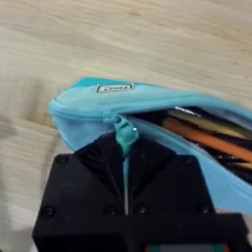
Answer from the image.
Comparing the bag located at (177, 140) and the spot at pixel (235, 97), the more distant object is the spot at pixel (235, 97).
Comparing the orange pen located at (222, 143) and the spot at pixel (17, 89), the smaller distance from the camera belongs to the orange pen located at (222, 143).
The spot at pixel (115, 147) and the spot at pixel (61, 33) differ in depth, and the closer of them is the spot at pixel (115, 147).
